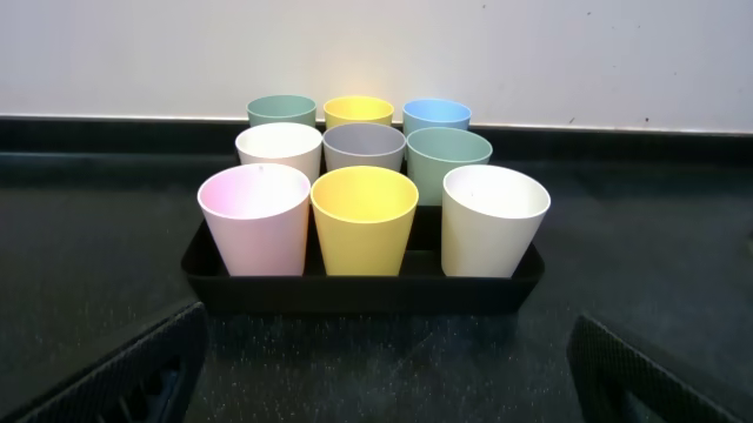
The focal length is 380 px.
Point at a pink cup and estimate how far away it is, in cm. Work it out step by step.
Position in the image: (254, 194)
Endpoints: (254, 163), (254, 274)
Apparent size = 274 - 163 = 111 px
Physical size: about 8.2 cm
Distance from the camera = focal length * physical size / apparent size = 380 * 8.2 / 111 = 28.1 cm
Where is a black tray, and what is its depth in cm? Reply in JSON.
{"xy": [417, 293], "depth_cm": 26.6}
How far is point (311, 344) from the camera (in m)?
0.260
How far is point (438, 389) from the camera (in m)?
0.236
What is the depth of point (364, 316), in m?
0.283
